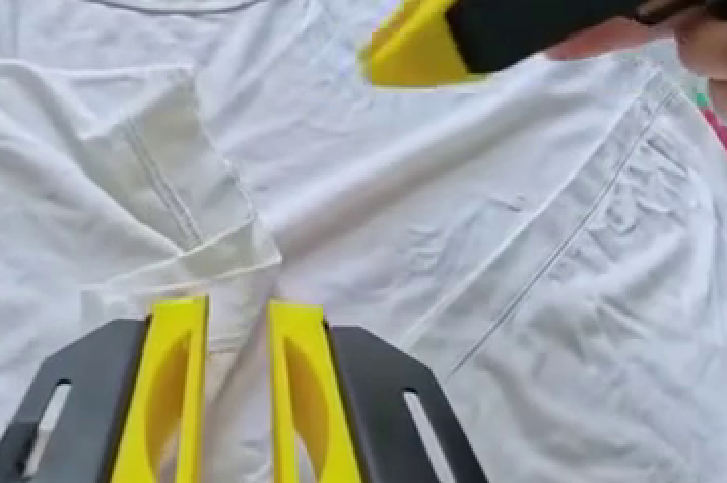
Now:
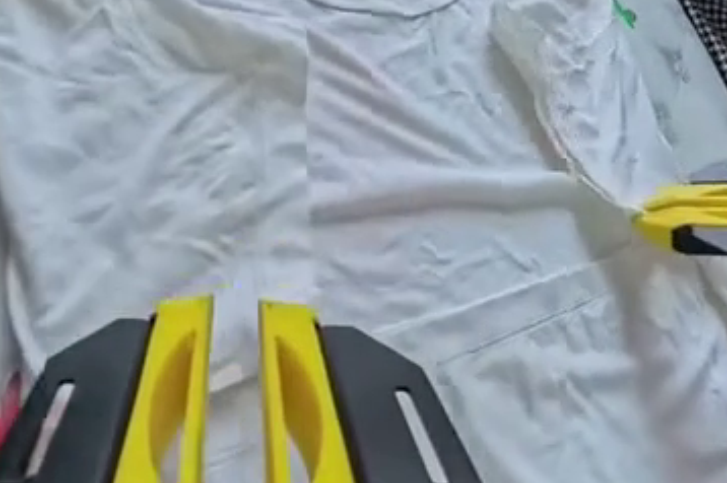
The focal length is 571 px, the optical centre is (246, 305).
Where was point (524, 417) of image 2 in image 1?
[582, 368]
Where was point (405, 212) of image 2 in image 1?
[373, 201]
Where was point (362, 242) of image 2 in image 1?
[343, 253]
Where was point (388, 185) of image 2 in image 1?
[345, 179]
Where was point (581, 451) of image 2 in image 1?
[648, 376]
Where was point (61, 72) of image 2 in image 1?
out of view
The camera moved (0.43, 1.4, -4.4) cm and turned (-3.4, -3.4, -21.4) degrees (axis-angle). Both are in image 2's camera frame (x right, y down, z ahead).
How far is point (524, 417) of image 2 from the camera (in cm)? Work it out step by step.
In image 1: (582, 368)
Lens distortion: too large to triangulate
Depth by eye ≈ 27.2 cm
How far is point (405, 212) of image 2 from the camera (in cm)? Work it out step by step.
In image 1: (373, 201)
Lens distortion: small
Without the rotation = (373, 201) rotated by (3.4, 3.4, 21.4) degrees = (446, 226)
Parallax in x = 446 − 405 = 41 px
Pixels from centre = 446 − 246 = 200 px
Depth = (focal length × move right − pixels from centre × move ahead) / parallax = (571 × 0.43 − 200 × (-4.4)) / 41 = (245.53 − (-880)) / 41 = 1125.53 / 41 = 27.5 cm
